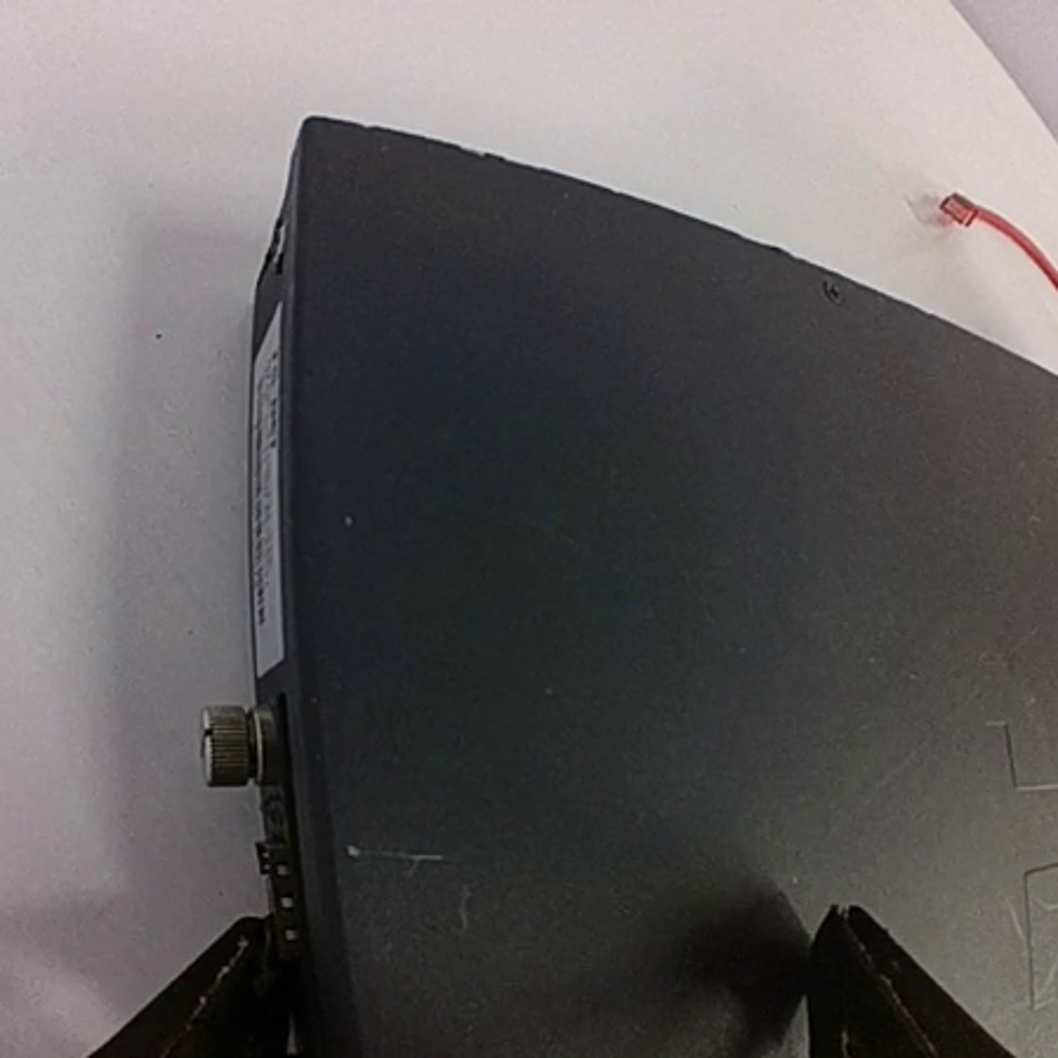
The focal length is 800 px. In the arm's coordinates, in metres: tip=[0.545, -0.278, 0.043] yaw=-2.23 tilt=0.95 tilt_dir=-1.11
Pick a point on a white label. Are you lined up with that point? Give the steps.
White label: pixel (272, 623)
Going straight down, the gripper lands at: (548, 966)
Gap right in the picture ~ -0.037 m
Gap up in the picture ~ 0.042 m
Picture right, in the arm's axes = (cos(yaw), sin(yaw)) = (cos(-2.23), sin(-2.23)) = (-0.612, -0.790)
Picture up, in the arm's axes = (-sin(yaw), cos(yaw)) = (0.790, -0.612)
Move = gap right * picture right + gap up * picture up = -0.037 * (-0.612, -0.790) + 0.042 * (0.790, -0.612) = (0.056, 0.004) m
New position = tip + move = (0.545, -0.278) + (0.056, 0.004) = (0.601, -0.274) m
Length of the move = sqrt(0.056**2 + 0.004**2) = 0.056 m
Lined up (within 0.02 m)? 0.056 >= 0.02, so no
